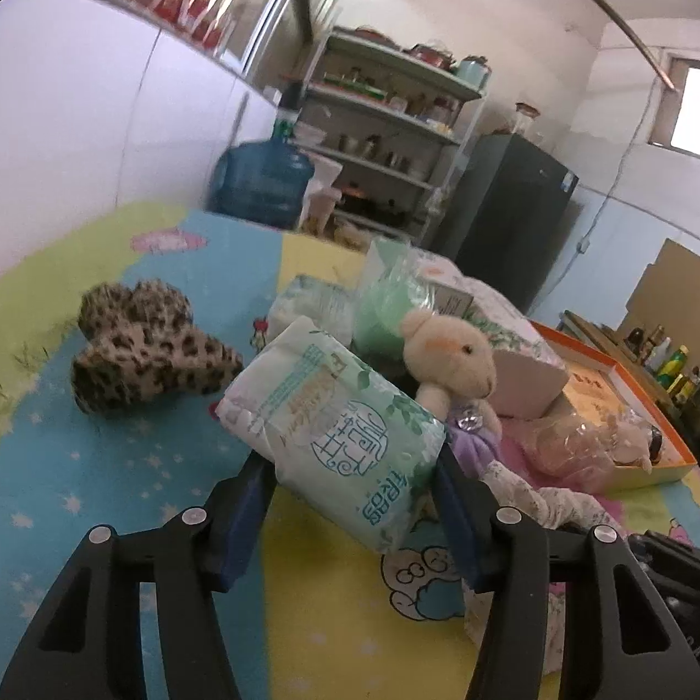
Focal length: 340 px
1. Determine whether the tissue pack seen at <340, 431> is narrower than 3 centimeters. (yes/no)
no
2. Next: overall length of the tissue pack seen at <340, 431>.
7 centimeters
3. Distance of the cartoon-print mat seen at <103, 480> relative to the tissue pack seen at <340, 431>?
10 centimeters
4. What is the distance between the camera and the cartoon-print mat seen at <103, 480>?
10 centimeters
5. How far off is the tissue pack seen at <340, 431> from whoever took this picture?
11 centimeters
